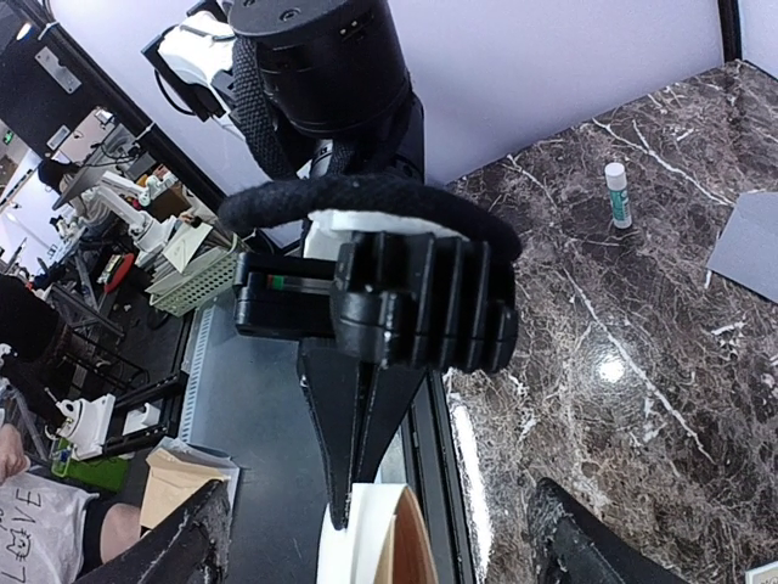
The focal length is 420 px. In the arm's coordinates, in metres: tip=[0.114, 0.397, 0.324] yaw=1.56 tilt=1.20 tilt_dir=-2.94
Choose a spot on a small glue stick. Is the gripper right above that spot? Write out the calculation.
Small glue stick: at (614, 170)
Where the gripper would land: (549, 550)
Offset right in the picture ≈ 0.175 m
Offset up in the picture ≈ 0.340 m
Picture right, in the arm's axes = (cos(yaw), sin(yaw)) = (cos(1.56), sin(1.56)) = (0.011, 1.000)
Picture up, in the arm's axes = (-sin(yaw), cos(yaw)) = (-1.000, 0.011)
Move = offset right × picture right + offset up × picture up = 0.175 × (0.011, 1.000) + 0.340 × (-1.000, 0.011) = (-0.338, 0.179) m
Target = tip + move = (0.114, 0.397) + (-0.338, 0.179) = (-0.224, 0.576) m
Distance to move = √((-0.338)² + 0.179²) = 0.382 m
Lined up (within 0.02 m)? 0.382 ≥ 0.02, so no
